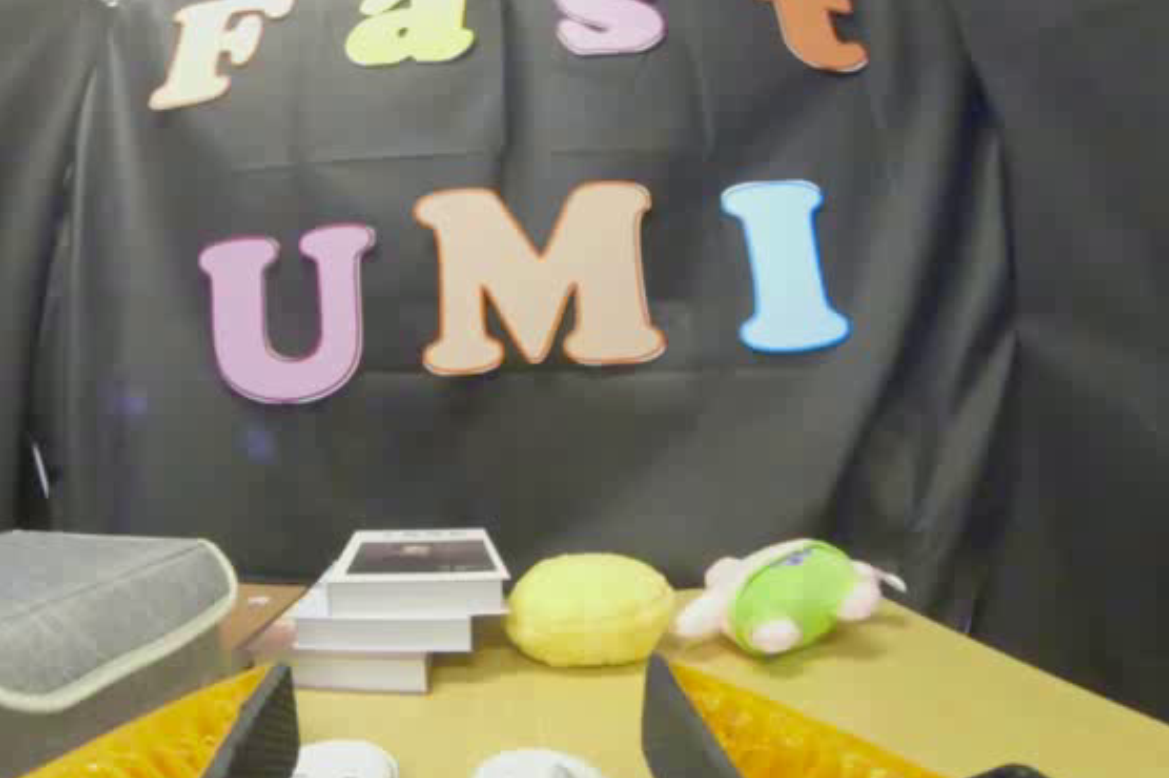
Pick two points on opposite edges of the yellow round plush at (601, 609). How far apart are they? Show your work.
Real size ≈ 16.6 cm
Opposite edges: (507, 609), (673, 609)
Size in the image = 673 − 507 = 166 px
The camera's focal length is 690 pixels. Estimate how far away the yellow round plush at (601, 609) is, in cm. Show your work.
Distance = focal length × real size ÷ size in the image = 690 × 16.6 ÷ 166 = 69.0 cm
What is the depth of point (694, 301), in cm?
107.3
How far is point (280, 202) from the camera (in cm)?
120.5
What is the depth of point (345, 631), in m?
0.621
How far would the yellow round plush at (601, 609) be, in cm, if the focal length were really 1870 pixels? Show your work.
Distance = focal length × real size ÷ size in the image = 1870 × 16.6 ÷ 166 = 187.0 cm
